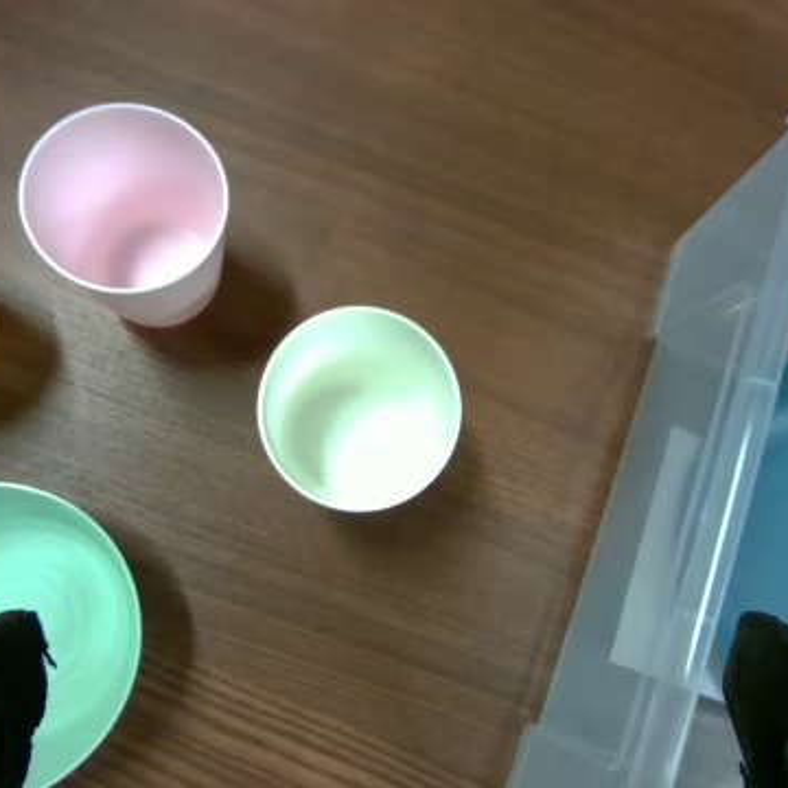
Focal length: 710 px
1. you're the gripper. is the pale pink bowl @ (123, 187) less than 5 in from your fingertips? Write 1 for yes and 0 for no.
0
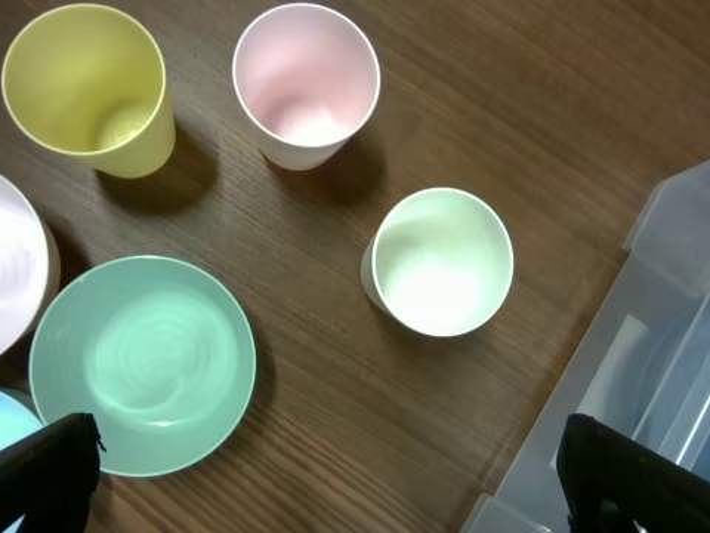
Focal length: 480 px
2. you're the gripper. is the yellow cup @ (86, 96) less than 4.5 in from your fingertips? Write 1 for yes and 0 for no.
0
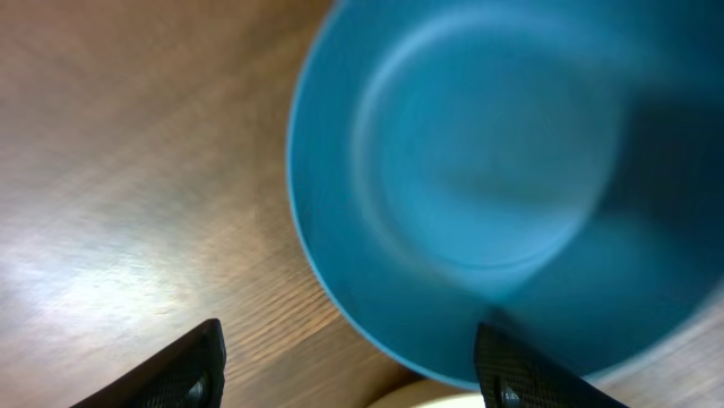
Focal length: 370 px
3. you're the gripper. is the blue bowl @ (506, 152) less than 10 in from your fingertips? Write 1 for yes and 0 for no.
1
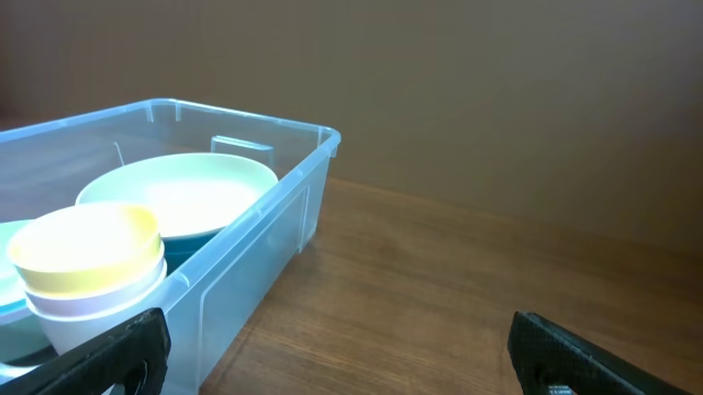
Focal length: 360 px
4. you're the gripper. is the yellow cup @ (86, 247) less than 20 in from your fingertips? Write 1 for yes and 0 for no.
1
